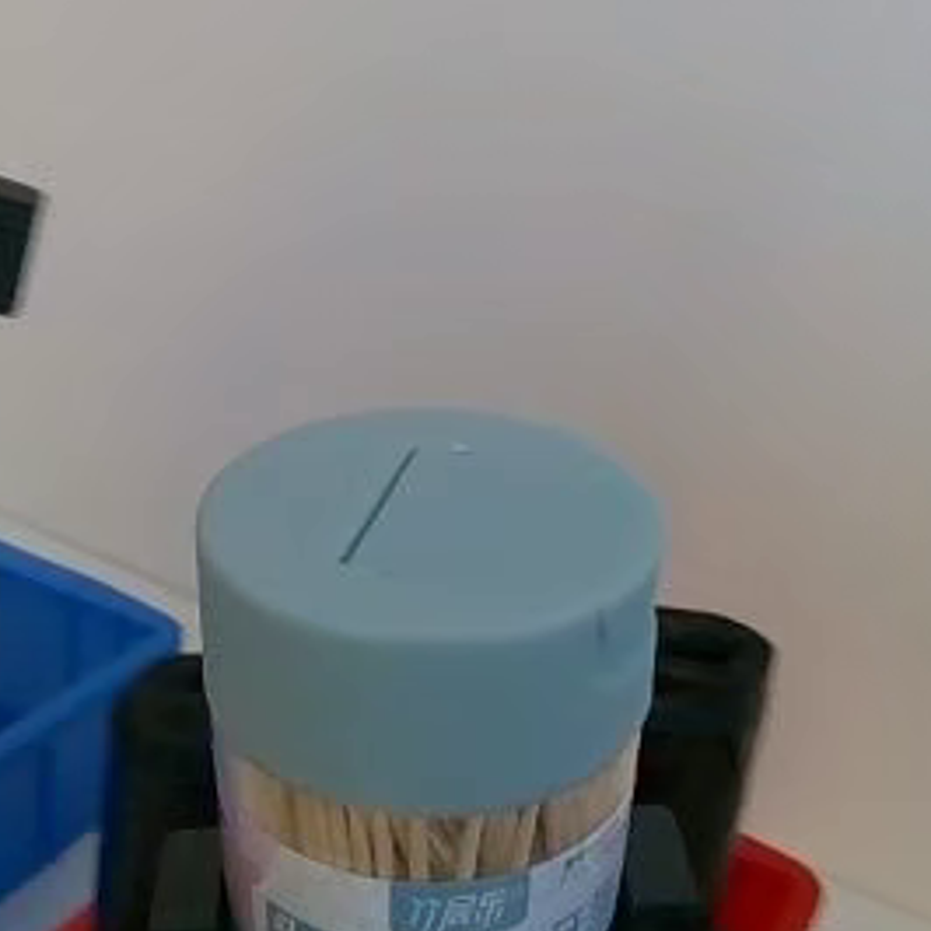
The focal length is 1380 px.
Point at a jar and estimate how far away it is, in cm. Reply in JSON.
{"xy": [428, 582], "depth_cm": 11.9}
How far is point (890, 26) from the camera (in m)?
0.430
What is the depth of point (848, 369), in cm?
47.2
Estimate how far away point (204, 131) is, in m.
0.583
